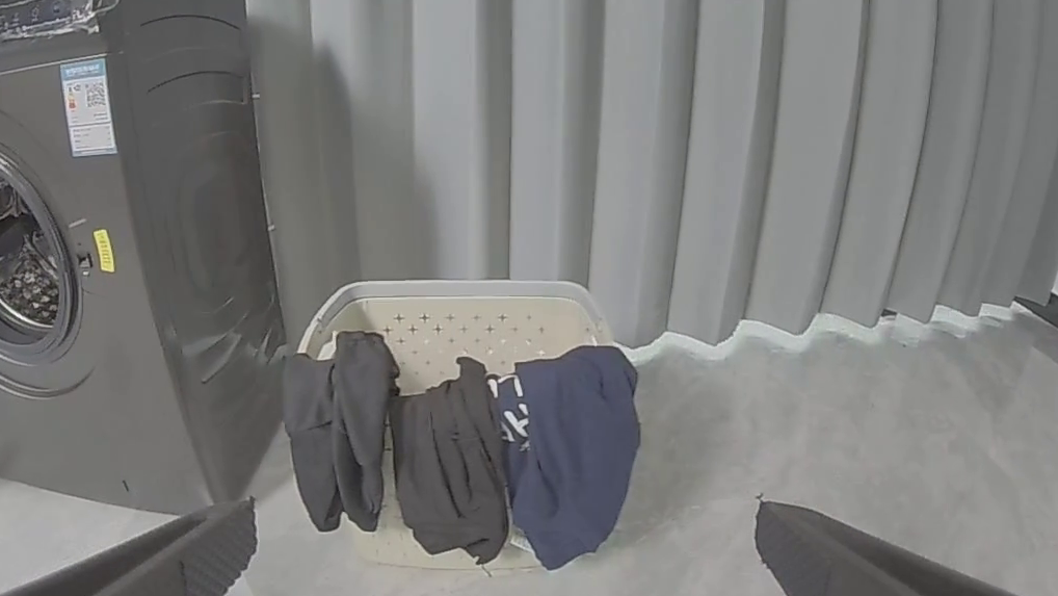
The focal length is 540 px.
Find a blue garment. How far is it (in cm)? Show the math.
Position in the image: (572, 456)
Edges: (507, 466), (637, 447)
Size in pixels = √((637 - 507)² + (466 - 447)²) = 131 px
Real size ≈ 14.6 cm
Distance = focal length × real size / size in pixels = 540 × 14.6 / 131 = 60.2 cm
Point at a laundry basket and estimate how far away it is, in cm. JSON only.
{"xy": [433, 322], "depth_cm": 83.6}
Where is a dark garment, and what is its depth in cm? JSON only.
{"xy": [337, 400], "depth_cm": 55.4}
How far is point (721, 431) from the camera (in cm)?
98.6
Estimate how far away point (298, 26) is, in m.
1.043
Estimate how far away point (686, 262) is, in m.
1.230
